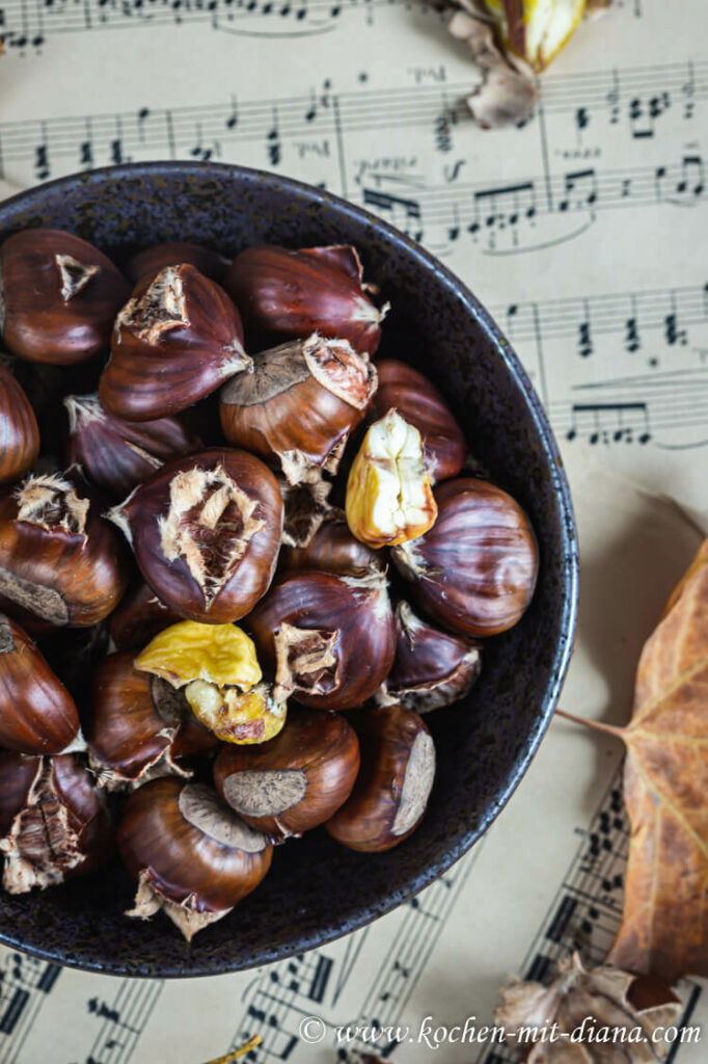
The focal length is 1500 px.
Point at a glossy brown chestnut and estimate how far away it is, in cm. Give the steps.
Pixel: (207, 533)
Edges: (202, 620), (213, 448)
Size in pixels = √((213 − 202)² + (620 − 448)²) = 172 px
Real size ≈ 3.0 cm
Distance from the camera = focal length × real size ÷ size in pixels = 1500 × 3.0 ÷ 172 = 26.2 cm
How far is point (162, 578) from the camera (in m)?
0.263
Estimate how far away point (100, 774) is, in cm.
28.0
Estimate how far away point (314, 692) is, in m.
0.271
